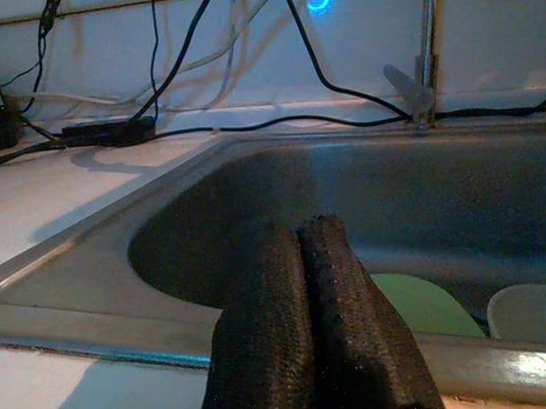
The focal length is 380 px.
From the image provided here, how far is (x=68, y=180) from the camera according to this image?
1.308ft

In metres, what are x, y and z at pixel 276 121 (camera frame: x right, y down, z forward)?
(0.005, -0.125, 0.554)

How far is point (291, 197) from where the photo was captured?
0.47m

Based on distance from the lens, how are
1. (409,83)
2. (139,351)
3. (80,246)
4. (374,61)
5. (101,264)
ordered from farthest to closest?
1. (374,61)
2. (409,83)
3. (80,246)
4. (101,264)
5. (139,351)

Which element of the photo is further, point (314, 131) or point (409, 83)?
point (314, 131)

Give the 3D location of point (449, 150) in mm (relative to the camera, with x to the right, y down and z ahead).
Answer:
(207, -63, 433)

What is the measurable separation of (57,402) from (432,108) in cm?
45.4

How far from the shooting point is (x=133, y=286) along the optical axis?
0.583 ft

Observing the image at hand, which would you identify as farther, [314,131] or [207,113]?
[207,113]

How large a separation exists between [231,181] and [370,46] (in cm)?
26.2

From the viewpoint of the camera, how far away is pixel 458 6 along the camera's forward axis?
449 millimetres

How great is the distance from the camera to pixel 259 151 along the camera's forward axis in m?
0.46

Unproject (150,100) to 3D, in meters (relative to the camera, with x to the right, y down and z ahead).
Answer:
(-0.171, -0.145, 0.517)

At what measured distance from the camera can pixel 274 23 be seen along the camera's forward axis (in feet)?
1.68

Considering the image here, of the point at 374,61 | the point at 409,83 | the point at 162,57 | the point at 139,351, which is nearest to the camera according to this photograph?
the point at 139,351

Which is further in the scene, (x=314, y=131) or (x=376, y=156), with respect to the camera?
(x=314, y=131)

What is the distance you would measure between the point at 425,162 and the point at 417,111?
6.4cm

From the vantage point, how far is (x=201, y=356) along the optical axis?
12.4cm

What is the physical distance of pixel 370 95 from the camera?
19.44 inches

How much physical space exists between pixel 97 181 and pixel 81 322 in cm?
26.4

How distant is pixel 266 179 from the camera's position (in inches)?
18.16

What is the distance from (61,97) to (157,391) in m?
0.66

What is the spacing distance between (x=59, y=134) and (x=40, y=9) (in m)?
0.19
